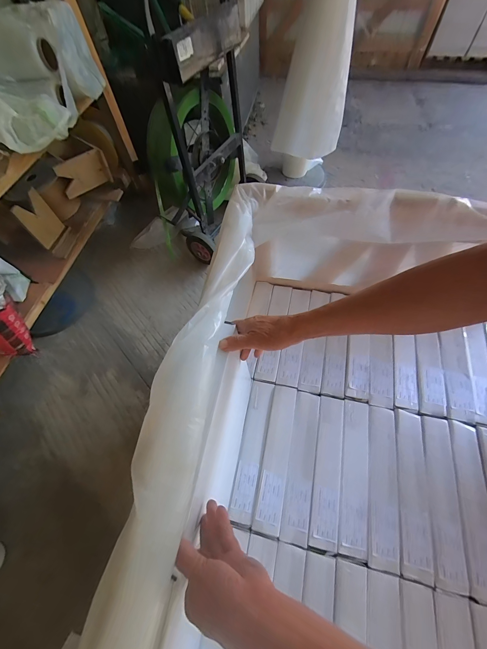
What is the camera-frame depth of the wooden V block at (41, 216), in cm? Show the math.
Edge pixels: (14, 205), (51, 249)
True size across the view ≈ 26.2 cm
Apparent size = √((51 - 14)² + (249 - 205)²) = 57 px
Focal length ≈ 260 px
Distance = focal length × true size / apparent size = 260 × 26.2 / 57 = 119.5 cm
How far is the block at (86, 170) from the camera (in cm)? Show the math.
Edge pixels: (56, 175), (103, 154)
True size across the view ≈ 25.9 cm
Apparent size = √((103 - 56)² + (175 - 154)²) = 51 px
Distance = focal length × true size / apparent size = 260 × 25.9 / 51 = 132.0 cm
